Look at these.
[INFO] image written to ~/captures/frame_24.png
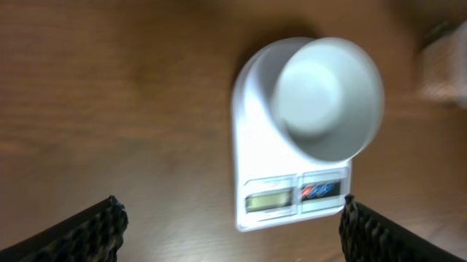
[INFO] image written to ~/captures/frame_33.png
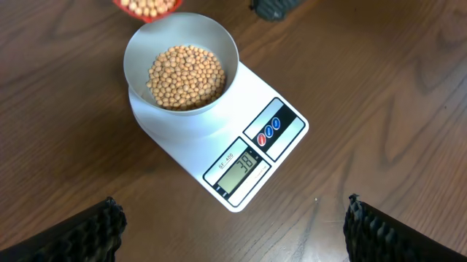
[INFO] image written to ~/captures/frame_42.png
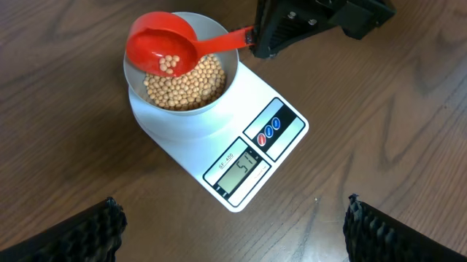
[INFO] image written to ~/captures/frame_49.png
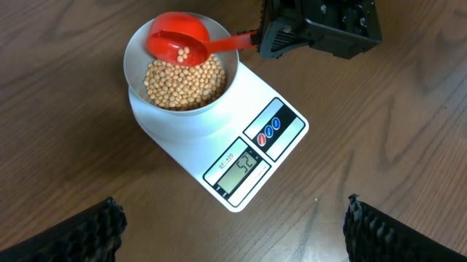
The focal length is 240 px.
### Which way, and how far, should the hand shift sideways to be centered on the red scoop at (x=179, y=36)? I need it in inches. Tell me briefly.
Estimate: 2.2 inches left.

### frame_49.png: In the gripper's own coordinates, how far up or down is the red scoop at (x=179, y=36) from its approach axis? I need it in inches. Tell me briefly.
A correction of 2.1 inches up.

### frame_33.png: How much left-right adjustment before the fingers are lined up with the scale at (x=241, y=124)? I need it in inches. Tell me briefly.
It comes to 0.3 inches right.

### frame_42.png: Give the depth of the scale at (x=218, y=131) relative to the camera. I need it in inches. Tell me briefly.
The camera is 11.5 inches from the scale at (x=218, y=131).

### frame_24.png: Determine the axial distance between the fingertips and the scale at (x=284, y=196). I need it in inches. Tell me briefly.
Something like 6.1 inches.

